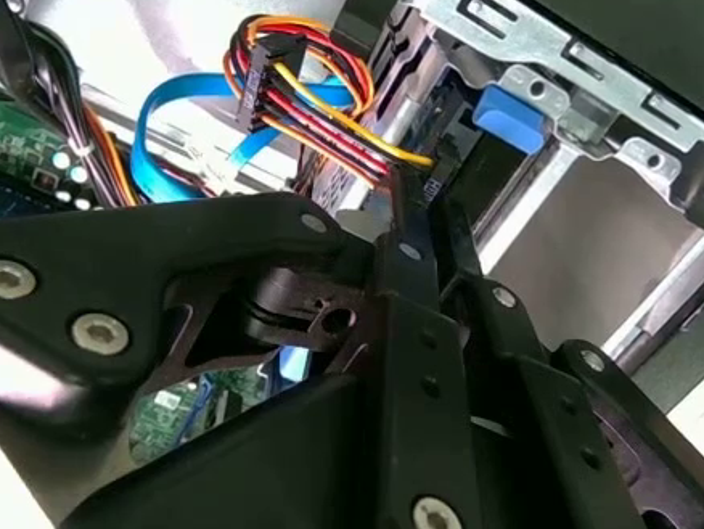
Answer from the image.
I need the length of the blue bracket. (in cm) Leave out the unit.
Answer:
1.8
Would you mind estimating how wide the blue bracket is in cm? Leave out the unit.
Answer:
1.0
